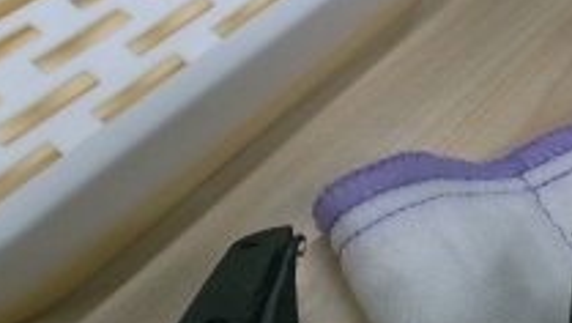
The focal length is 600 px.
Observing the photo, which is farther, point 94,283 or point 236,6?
point 236,6

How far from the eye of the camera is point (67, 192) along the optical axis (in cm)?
10.3

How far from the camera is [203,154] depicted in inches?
4.87

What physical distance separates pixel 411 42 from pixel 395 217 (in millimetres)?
57

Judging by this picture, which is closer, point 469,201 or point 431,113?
point 469,201

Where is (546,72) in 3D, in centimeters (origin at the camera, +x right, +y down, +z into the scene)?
(6.7, -2.3, 14.7)

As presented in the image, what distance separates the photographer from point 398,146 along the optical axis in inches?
5.32

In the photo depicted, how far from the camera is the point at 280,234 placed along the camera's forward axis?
94mm

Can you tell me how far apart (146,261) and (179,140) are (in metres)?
0.025

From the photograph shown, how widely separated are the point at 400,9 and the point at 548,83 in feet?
0.138

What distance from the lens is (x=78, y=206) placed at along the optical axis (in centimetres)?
10.5

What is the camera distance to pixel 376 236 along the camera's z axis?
11.2 cm

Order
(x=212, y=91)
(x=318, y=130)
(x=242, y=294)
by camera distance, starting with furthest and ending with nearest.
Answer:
(x=318, y=130) > (x=212, y=91) > (x=242, y=294)

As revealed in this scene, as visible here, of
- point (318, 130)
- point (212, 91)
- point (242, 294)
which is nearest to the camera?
point (242, 294)

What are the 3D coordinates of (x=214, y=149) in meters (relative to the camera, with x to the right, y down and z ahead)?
(-0.014, -0.002, 0.126)

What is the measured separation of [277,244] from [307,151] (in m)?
0.047

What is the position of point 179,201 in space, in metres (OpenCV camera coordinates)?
(-0.021, 0.008, 0.127)

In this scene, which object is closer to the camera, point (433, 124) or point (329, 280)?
point (329, 280)

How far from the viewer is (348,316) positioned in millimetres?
114

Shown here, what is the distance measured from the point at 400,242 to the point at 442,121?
0.131 ft

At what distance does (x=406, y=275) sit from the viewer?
0.354 feet

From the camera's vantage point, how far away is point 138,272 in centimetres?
12.0
